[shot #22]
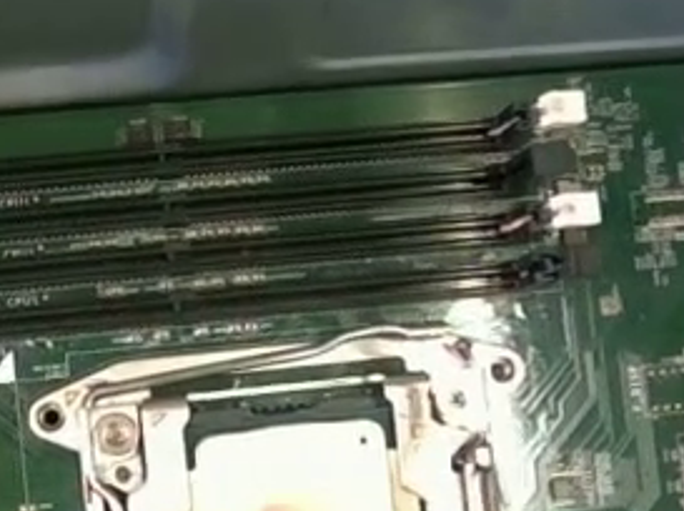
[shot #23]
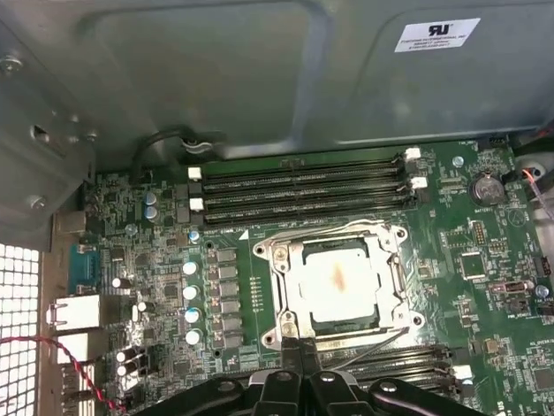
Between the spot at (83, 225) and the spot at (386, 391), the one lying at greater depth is the spot at (83, 225).
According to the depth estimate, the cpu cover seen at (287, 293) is 21.4 centimetres from the camera.
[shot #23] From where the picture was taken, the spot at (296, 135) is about 22.5 centimetres away.
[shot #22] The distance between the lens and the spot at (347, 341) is 20.5 centimetres.
